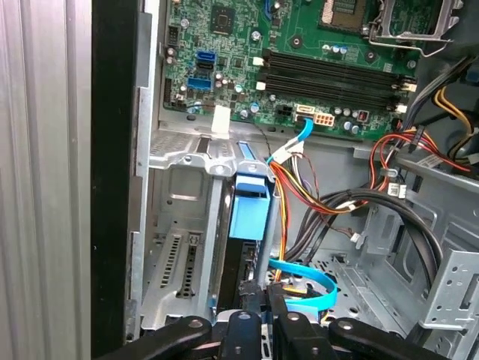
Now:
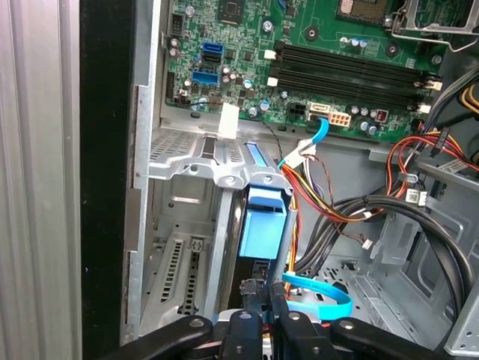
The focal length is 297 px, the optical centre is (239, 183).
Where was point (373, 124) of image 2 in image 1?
[355, 123]
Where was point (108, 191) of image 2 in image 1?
[114, 178]
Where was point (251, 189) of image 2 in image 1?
[238, 176]
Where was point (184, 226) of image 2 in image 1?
[182, 222]
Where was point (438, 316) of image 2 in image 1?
[418, 298]
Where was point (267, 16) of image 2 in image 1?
[255, 26]
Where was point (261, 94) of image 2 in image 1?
[251, 97]
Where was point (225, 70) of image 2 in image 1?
[218, 76]
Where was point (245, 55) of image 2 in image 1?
[236, 62]
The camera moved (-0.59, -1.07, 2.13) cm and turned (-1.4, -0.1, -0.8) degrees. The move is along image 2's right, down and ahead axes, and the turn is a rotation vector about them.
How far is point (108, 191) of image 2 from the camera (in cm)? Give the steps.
Same point in image 1: (114, 178)
Lens distortion: small
Corrected for the turn = (114, 178) rotated by (1.4, 0.1, 0.8) degrees = (115, 169)
Parallax in y = 169 − 191 = -22 px
Pixels from centre = 169 − 183 = -14 px
Depth = (focal length × move down − pixels from centre × move ahead) / parallax = (297 × (-1.07) − (-14) × 2.13) / (-22) = (-317.79 − (-29.82)) / (-22) = -287.97 / (-22) = 13.1 cm
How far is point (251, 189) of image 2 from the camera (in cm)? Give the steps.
Same point in image 1: (238, 176)
Lens distortion: small
Corrected for the turn = (238, 176) rotated by (1.4, 0.1, 0.8) degrees = (239, 169)
Parallax in y = 169 − 189 = -20 px
Pixels from centre = 169 − 183 = -14 px
Depth = (focal length × move down − pixels from centre × move ahead) / parallax = (297 × (-1.07) − (-14) × 2.13) / (-20) = (-317.79 − (-29.82)) / (-20) = -287.97 / (-20) = 14.4 cm
